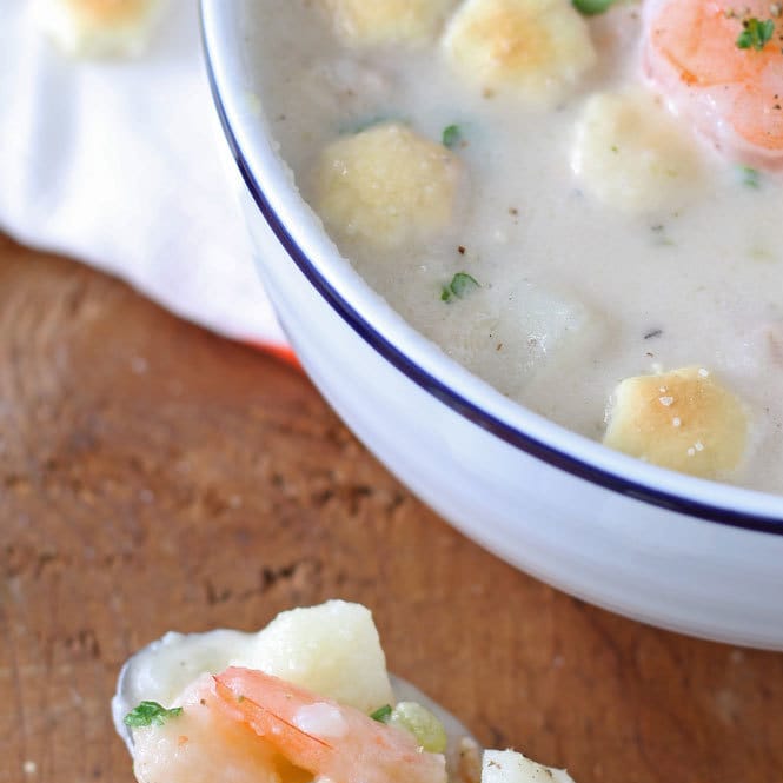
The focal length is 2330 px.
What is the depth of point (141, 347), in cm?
34.5
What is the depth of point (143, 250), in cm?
34.6
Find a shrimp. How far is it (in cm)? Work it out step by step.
Location: (273, 757)
Opposite edges: (134, 755), (445, 764)
Apparent size = sqrt((445 - 134)^2 + (764 - 755)^2) = 311 px
Physical size: about 3.6 cm
Distance from the camera = focal length * physical size / apparent size = 2330 * 3.6 / 311 = 27.0 cm
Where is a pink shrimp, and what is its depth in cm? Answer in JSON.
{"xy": [336, 743], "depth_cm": 26.6}
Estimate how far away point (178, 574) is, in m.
0.32
